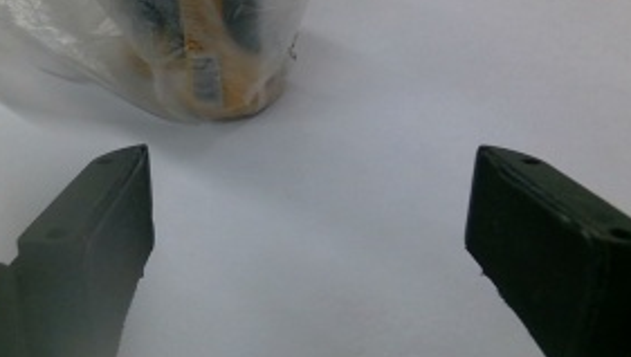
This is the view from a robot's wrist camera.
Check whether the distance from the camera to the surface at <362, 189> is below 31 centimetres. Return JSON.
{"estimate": true}
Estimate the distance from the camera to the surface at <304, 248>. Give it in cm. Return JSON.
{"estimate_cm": 20.8}
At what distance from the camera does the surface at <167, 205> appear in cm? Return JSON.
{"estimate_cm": 22.6}
